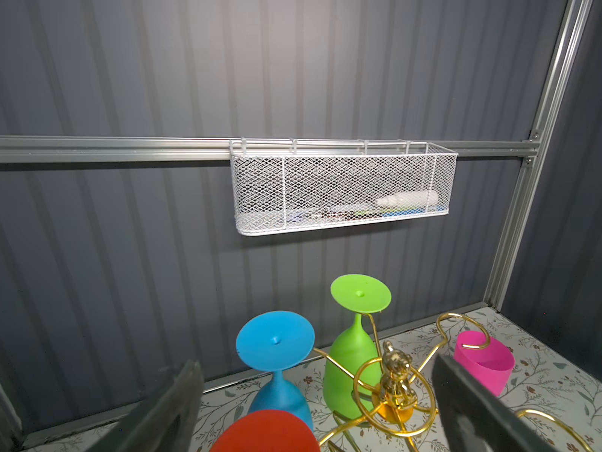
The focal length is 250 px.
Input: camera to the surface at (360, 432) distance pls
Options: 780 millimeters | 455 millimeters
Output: 455 millimeters
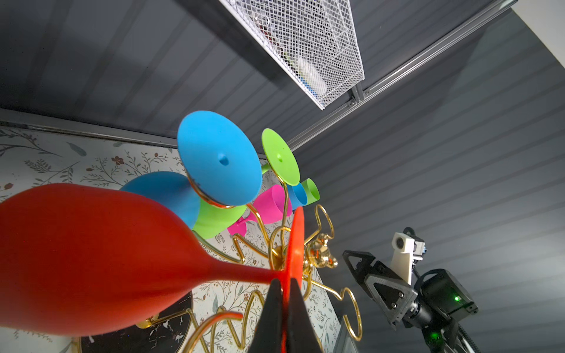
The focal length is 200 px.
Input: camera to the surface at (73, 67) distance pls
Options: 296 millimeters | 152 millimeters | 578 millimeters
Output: 296 millimeters
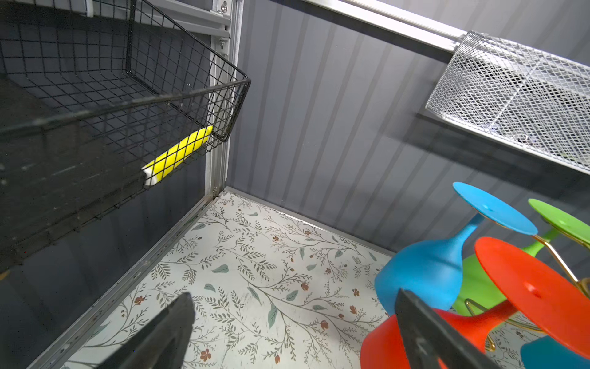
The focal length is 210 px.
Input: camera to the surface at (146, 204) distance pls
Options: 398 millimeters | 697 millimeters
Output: 398 millimeters
